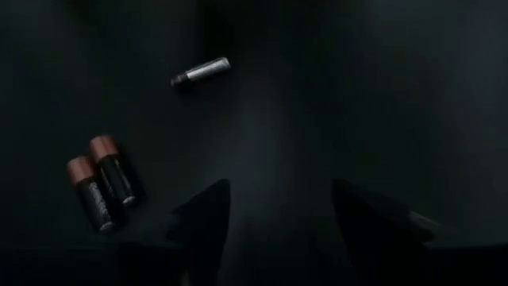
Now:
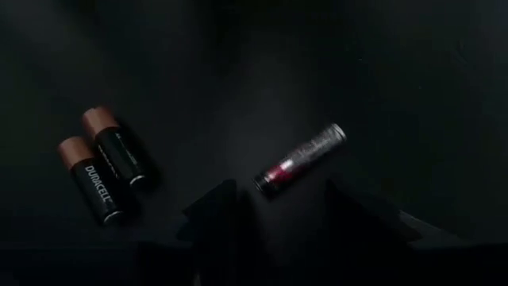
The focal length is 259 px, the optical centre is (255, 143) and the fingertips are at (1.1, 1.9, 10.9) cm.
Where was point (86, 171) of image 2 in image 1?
[90, 187]
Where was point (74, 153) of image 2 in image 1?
[80, 171]
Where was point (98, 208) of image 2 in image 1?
[95, 218]
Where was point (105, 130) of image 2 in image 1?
[107, 157]
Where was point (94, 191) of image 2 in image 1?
[94, 204]
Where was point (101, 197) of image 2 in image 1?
[100, 209]
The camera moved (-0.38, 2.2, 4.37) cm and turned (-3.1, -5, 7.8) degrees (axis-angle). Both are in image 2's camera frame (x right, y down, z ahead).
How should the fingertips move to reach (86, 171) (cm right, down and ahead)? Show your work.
Match in image 1: (90, 187)
Lens distortion: small
Without the rotation = (90, 187) rotated by (3.1, 5, -7.8) degrees = (127, 190)
Parallax in x = 127 - 86 = 41 px
Pixels from centre = 127 - 255 = -128 px
Depth = (focal length · move right - pixels from centre · move ahead) / parallax = (259 · (-0.38) - (-128) · 4.37) / 41 = (-98.42 - (-559.36)) / 41 = 460.94 / 41 = 11.2 cm
Right of the camera = (x - centre x) · depth / focal length = (86 - 255) · 11.2 / 259 = -7.3 cm
Down from the camera = (y - centre y) · depth / focal length = (171 - 143) · 11.2 / 259 = 1.2 cm
From the fingertips = (right, down, depth) - fingertips = (-7.3, 1.2, 11.2) - (1.1, 1.9, 10.9) = (-8.4, -0.7, 0.3) cm
Between the fingers? no
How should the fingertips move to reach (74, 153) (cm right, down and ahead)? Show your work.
Match in image 1: (80, 171)
Lens distortion: small
Without the rotation = (80, 171) rotated by (3.1, 5, -7.8) degrees = (116, 176)
Parallax in x = 116 - 74 = 42 px
Pixels from centre = 116 - 255 = -139 px
Depth = (focal length · move right - pixels from centre · move ahead) / parallax = (259 · (-0.38) - (-139) · 4.37) / 42 = (-98.42 - (-607.43)) / 42 = 509.01 / 42 = 12.1 cm
Right of the camera = (x - centre x) · depth / focal length = (74 - 255) · 12.1 / 259 = -8.5 cm
Down from the camera = (y - centre y) · depth / focal length = (153 - 143) · 12.1 / 259 = 0.5 cm
From the fingertips = (right, down, depth) - fingertips = (-8.5, 0.5, 12.1) - (1.1, 1.9, 10.9) = (-9.6, -1.4, 1.2) cm
Between the fingers? no
